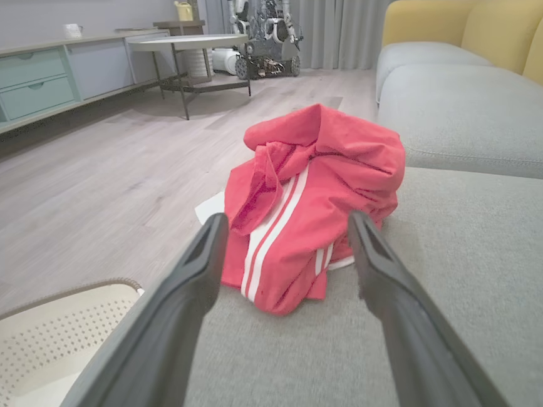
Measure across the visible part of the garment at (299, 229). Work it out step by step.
Physical size ≈ 18.3 cm
Opposite edges: (270, 312), (341, 112)
Size in the image = sqrt((341 - 270)^2 + (312 - 112)^2) = 212 px
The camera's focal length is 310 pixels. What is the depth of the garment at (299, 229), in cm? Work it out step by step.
Distance = focal length * physical size / size in the image = 310 * 18.3 / 212 = 26.8 cm
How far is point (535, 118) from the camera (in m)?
0.665
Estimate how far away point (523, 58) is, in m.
1.347
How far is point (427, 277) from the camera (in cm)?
26.7
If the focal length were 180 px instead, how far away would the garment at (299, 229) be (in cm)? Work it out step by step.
Distance = focal length * physical size / size in the image = 180 * 18.3 / 212 = 15.5 cm
